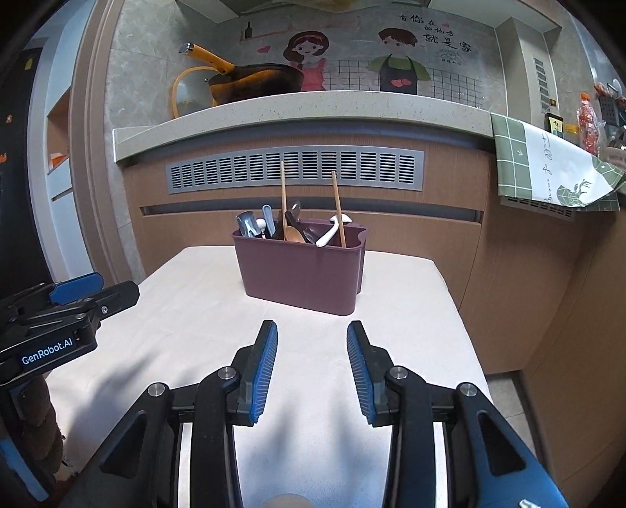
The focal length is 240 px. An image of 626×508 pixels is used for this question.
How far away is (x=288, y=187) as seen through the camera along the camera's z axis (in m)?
0.469

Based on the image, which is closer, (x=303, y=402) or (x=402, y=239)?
(x=303, y=402)

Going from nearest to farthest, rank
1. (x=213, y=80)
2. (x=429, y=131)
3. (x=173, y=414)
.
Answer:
(x=173, y=414) → (x=429, y=131) → (x=213, y=80)

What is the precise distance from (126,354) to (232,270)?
0.258 m

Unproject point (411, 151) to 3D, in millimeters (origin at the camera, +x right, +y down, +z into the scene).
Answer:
(189, -215, 390)

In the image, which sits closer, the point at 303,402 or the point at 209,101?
the point at 303,402

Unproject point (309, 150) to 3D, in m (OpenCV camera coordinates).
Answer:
(-0.003, -0.221, 0.428)

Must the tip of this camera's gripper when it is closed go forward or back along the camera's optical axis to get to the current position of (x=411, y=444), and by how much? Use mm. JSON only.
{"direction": "back", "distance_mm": 84}

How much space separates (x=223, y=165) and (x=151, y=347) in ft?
1.279

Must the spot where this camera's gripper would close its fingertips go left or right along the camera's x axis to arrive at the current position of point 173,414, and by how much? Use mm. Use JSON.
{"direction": "left", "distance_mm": 49}

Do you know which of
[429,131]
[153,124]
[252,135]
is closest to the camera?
[429,131]

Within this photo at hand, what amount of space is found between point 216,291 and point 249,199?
0.223 m

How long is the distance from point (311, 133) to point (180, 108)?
0.638 m

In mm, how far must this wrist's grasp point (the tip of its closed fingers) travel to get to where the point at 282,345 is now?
168

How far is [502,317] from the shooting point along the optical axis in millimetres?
498

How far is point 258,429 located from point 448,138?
53.5 centimetres

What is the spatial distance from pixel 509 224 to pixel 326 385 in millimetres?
509

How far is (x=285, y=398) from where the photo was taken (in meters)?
0.213

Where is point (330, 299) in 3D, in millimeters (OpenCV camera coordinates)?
(26, 47, 321)

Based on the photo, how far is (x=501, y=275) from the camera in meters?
0.450

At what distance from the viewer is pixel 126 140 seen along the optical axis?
0.444 metres

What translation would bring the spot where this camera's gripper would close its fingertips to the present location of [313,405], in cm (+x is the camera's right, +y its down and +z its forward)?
(0.1, 10.0, 7.6)

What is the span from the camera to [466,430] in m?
0.047

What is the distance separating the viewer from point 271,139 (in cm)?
43.0

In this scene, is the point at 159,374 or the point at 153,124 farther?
the point at 153,124

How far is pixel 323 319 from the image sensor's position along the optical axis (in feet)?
1.057

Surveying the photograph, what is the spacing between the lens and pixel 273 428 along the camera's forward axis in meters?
0.182
